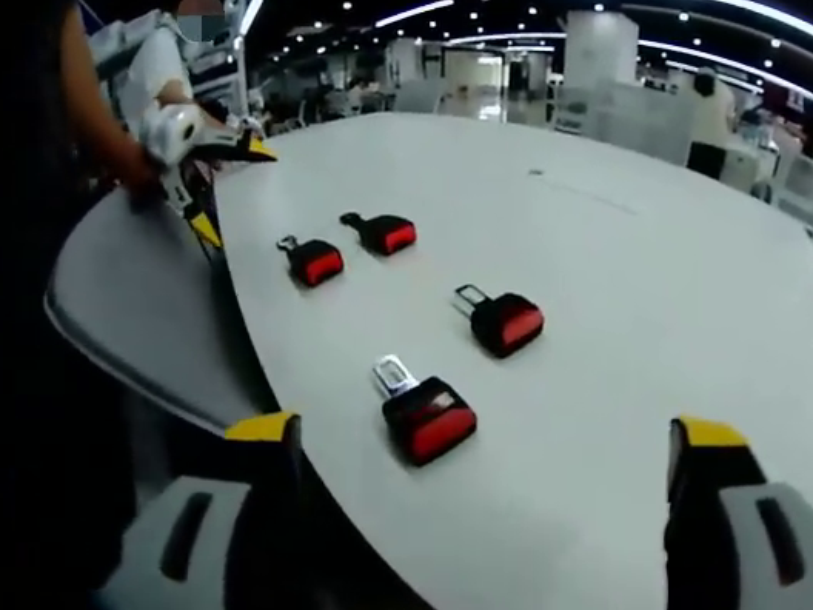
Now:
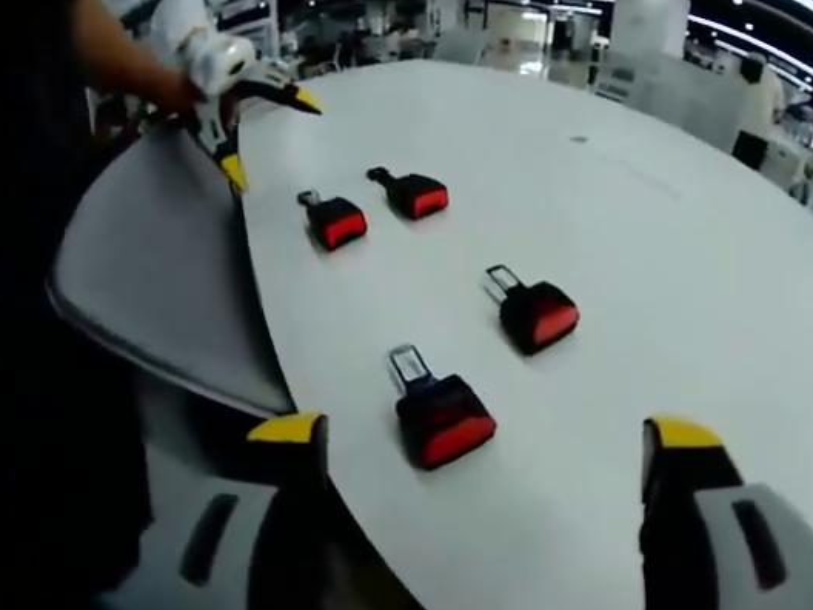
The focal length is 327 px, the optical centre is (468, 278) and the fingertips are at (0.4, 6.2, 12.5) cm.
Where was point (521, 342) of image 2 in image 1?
[492, 347]
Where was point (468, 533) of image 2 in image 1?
[464, 524]
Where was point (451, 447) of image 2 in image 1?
[437, 441]
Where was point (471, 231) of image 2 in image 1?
[441, 261]
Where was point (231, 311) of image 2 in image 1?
[220, 344]
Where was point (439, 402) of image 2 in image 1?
[420, 401]
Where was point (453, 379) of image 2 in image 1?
[432, 380]
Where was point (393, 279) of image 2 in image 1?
[371, 306]
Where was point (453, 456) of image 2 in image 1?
[440, 451]
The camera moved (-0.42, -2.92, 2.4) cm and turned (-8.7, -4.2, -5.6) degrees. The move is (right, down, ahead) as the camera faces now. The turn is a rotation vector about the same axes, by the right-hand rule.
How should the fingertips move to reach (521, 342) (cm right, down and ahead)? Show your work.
Match in image 1: (492, 347)
Lens distortion: small
With the camera's turn undone = (492, 347) rotated by (8.7, 4.2, 5.6) degrees = (511, 300)
Parallax in y = 300 - 342 = -42 px
Pixels from centre = 300 - 278 = 22 px
Depth = (focal length * move down - pixels from centre * move ahead) / parallax = (327 * (-2.92) - 22 * 2.4) / (-42) = (-954.84 - 52.8) / (-42) = -1007.64 / (-42) = 24.0 cm
Right of the camera = (x - centre x) * depth / focal length = (521 - 468) * 24.0 / 327 = 3.9 cm
Down from the camera = (y - centre y) * depth / focal length = (342 - 278) * 24.0 / 327 = 4.7 cm
From the fingertips = (right, down, depth) - fingertips = (3.9, 4.7, 24.0) - (0.4, 6.2, 12.5) = (3.5, -1.5, 11.5) cm
Between the fingers? no
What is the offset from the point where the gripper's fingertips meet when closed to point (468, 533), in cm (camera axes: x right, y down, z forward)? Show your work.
Match in image 1: (464, 524)
Lens distortion: too large to triangulate
Depth ~ 14.6 cm
Right of the camera ~ 0.0 cm
Down from the camera ~ 14.7 cm
From the fingertips = (right, down, depth) - fingertips = (0.0, 14.7, 14.6) - (0.4, 6.2, 12.5) = (-0.4, 8.5, 2.1) cm
Between the fingers? no
